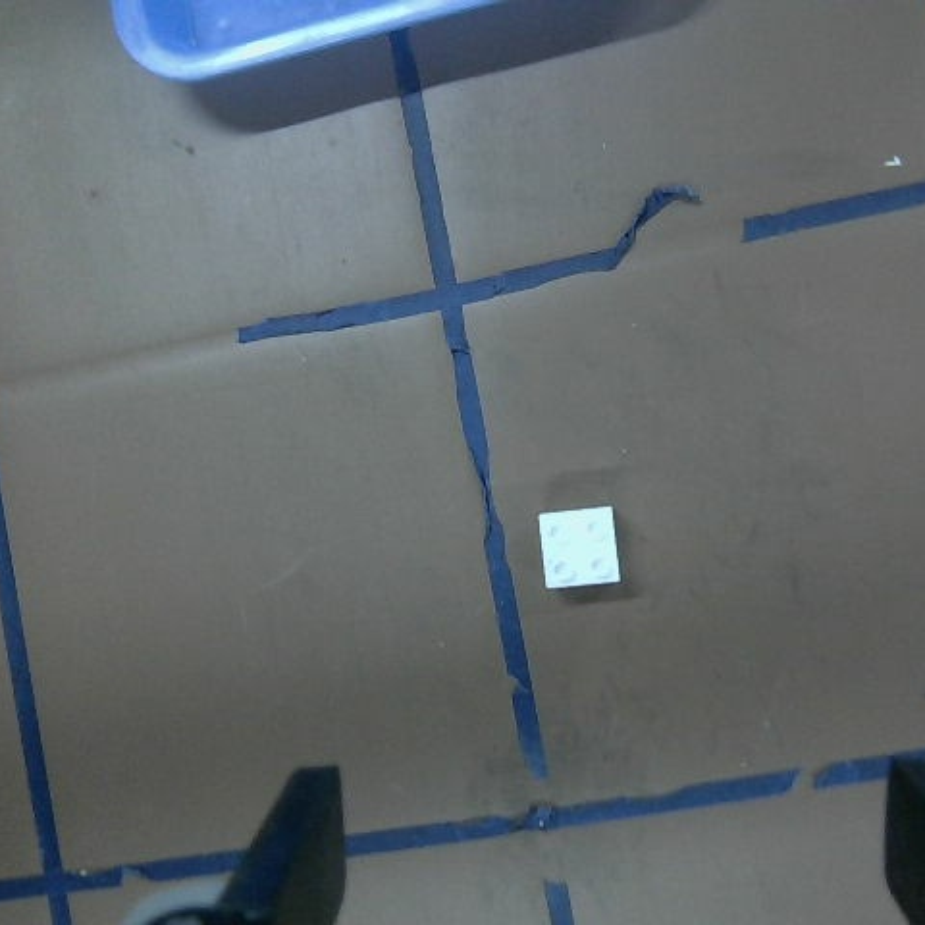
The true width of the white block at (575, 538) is 3 centimeters.
